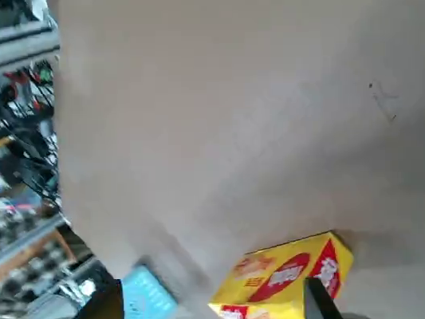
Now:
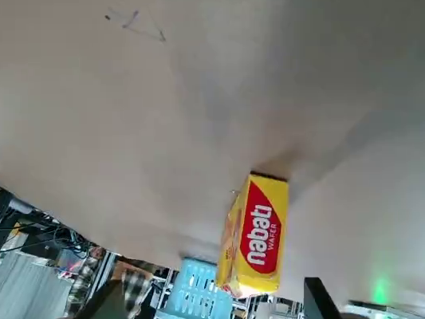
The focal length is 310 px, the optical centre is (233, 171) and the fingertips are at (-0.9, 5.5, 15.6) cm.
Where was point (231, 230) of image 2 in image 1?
[268, 265]
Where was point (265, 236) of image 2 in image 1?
[327, 284]
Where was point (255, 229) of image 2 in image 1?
[321, 275]
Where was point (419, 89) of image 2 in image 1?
out of view
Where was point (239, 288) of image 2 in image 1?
[278, 316]
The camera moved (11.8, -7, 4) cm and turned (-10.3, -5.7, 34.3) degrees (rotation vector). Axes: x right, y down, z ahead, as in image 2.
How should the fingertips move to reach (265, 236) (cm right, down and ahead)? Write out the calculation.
Match in image 1: (327, 284)
Lens distortion: small
Corrected for the turn = (327, 284) rotated by (10.3, 5.7, -34.3) degrees = (389, 150)
Disparity in x = 389 - 265 = 124 px
Pixels from centre = 389 - 233 = 156 px
Depth = (focal length * move right - pixels from centre * move ahead) / disparity = (310 * 11.8 - 156 * 4) / 124 = (3658 - 624) / 124 = 3034 / 124 = 24.5 cm
Right of the camera = (x - centre x) * depth / focal length = (265 - 233) * 24.5 / 310 = 2.5 cm
Down from the camera = (y - centre y) * depth / focal length = (236 - 171) * 24.5 / 310 = 5.1 cm
From the fingertips = (right, down, depth) - fingertips = (2.5, 5.1, 24.5) - (-0.9, 5.5, 15.6) = (3.4, -0.4, 8.9) cm
Between the fingers? no
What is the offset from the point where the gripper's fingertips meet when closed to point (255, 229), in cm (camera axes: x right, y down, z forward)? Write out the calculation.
Match in image 1: (321, 275)
Lens distortion: small
Corrected for the turn = (321, 275) rotated by (10.3, 5.7, -34.3) degrees = (379, 145)
Disparity in x = 379 - 255 = 124 px
Pixels from centre = 379 - 233 = 146 px
Depth = (focal length * move right - pixels from centre * move ahead) / disparity = (310 * 11.8 - 146 * 4) / 124 = (3658 - 584) / 124 = 3074 / 124 = 24.8 cm
Right of the camera = (x - centre x) * depth / focal length = (255 - 233) * 24.8 / 310 = 1.8 cm
Down from the camera = (y - centre y) * depth / focal length = (229 - 171) * 24.8 / 310 = 4.6 cm
From the fingertips = (right, down, depth) - fingertips = (1.8, 4.6, 24.8) - (-0.9, 5.5, 15.6) = (2.7, -0.9, 9.2) cm
Between the fingers? no
